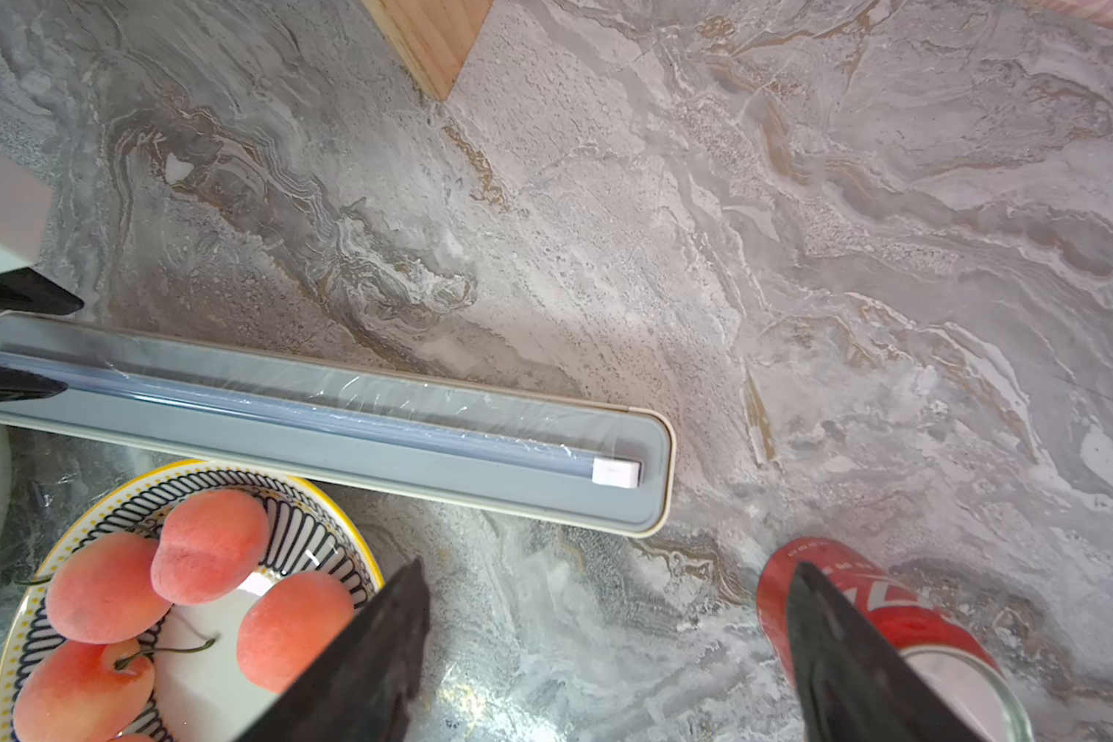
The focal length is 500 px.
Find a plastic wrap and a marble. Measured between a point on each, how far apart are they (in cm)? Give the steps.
Plastic wrap: at (572, 461), depth ≈ 22.7 cm
Marble: at (807, 198), depth ≈ 30.8 cm
Offset across the image ≈ 19.2 cm
Depth offset = 30.8 - 22.7 = 8.1 cm
Total distance = √(offset across the image² + depth offset²) = √(19.2² + 8.1²) = 20.8 cm
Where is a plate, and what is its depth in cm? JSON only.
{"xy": [204, 704], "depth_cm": 26.8}
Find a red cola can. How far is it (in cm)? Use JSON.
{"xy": [940, 648], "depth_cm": 16.2}
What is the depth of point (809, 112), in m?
0.32
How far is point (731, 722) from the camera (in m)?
0.26
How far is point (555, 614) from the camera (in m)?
0.28
